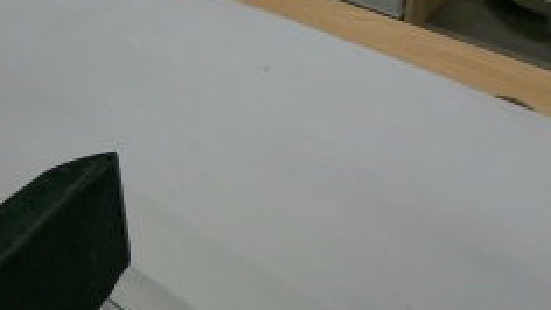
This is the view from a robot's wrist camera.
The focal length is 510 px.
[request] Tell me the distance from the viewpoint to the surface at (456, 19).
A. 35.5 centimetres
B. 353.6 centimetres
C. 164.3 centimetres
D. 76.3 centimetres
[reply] C
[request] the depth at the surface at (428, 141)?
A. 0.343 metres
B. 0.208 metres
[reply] A
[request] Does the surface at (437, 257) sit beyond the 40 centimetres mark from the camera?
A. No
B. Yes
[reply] A
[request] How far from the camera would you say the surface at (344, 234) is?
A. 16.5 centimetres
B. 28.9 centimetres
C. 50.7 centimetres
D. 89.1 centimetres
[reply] B
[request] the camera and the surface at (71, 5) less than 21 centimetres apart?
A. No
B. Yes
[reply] A
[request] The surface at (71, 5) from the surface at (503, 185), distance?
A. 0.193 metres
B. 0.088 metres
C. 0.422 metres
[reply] C
